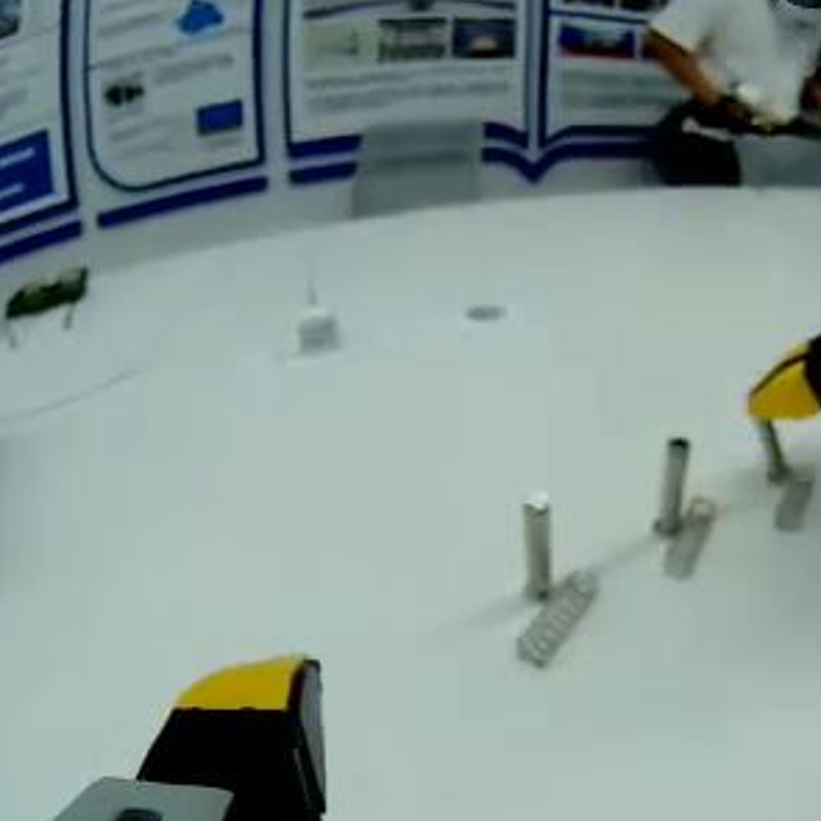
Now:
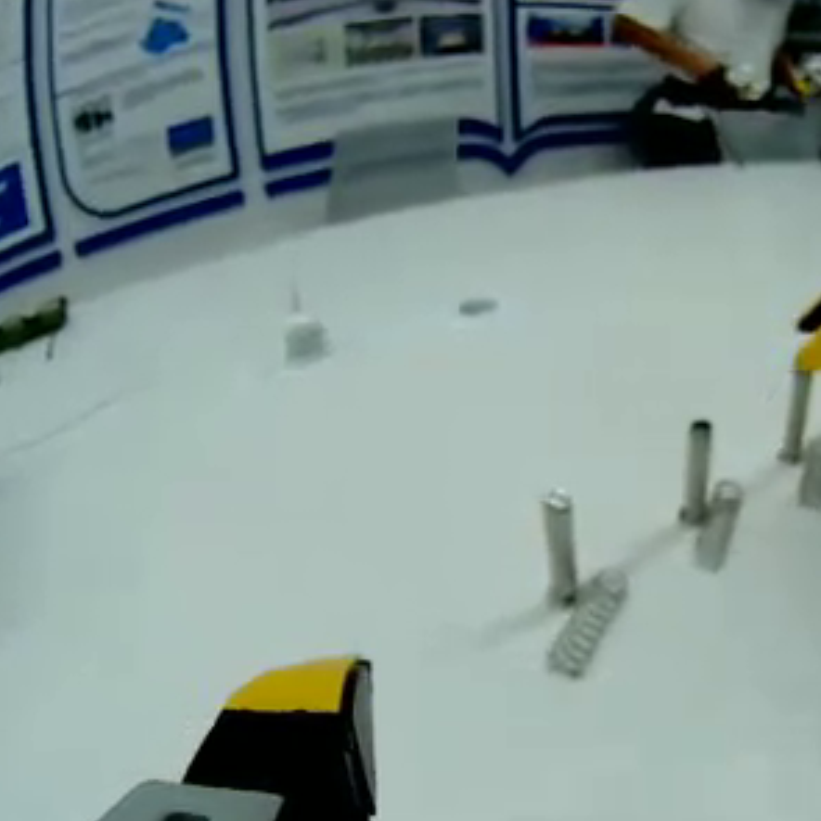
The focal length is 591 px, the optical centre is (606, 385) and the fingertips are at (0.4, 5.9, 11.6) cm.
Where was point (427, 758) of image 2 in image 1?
[396, 733]
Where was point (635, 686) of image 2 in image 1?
[602, 681]
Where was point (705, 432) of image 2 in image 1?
[683, 450]
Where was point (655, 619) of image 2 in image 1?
[624, 619]
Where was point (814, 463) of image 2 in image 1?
[792, 486]
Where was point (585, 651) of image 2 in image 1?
[552, 643]
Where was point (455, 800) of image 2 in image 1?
[419, 773]
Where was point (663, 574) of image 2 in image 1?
[634, 579]
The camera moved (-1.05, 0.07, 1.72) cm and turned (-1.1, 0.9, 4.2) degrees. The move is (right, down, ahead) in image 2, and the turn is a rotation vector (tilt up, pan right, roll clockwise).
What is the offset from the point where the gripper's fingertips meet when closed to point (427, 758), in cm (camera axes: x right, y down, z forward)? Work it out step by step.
Same point in image 1: (396, 733)
Lens distortion: too large to triangulate
Estimated depth ≈ 18.2 cm
Right of the camera ≈ -6.7 cm
Down from the camera ≈ 14.0 cm
From the fingertips = (right, down, depth) - fingertips = (-6.7, 14.0, 18.2) - (0.4, 5.9, 11.6) = (-7.1, 8.1, 6.6) cm
Would the fingertips close on that exact spot? no
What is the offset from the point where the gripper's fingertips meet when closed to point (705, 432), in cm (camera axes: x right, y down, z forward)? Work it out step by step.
Same point in image 1: (683, 450)
Lens distortion: small
With the camera's turn undone = (683, 450) rotated by (1.1, -0.9, -4.2) degrees = (678, 433)
Shift in x = 678 - 705 = -27 px
Pixels from centre = 678 - 606 = 72 px
Depth = (focal length × move right - pixels from centre × move ahead) / shift = (591 × (-1.05) - 72 × 1.72) / (-27) = (-620.55 - 123.84) / (-27) = -744.39 / (-27) = 27.6 cm
Right of the camera = (x - centre x) × depth / focal length = (705 - 606) × 27.6 / 591 = 4.6 cm
Down from the camera = (y - centre y) × depth / focal length = (432 - 385) × 27.6 / 591 = 2.2 cm
From the fingertips = (right, down, depth) - fingertips = (4.6, 2.2, 27.6) - (0.4, 5.9, 11.6) = (4.2, -3.7, 16.0) cm
Would the fingertips close on that exact spot? no
